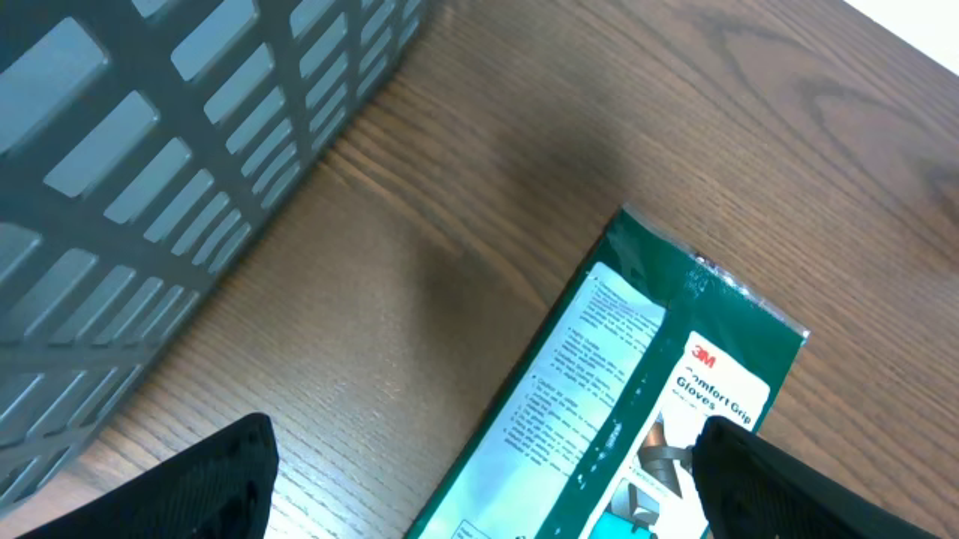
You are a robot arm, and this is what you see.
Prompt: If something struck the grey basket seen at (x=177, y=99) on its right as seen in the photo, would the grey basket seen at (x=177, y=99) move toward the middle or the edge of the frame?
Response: The edge

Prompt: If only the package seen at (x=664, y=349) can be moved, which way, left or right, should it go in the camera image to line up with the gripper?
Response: Left

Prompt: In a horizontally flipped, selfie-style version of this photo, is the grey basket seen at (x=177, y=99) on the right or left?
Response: Right

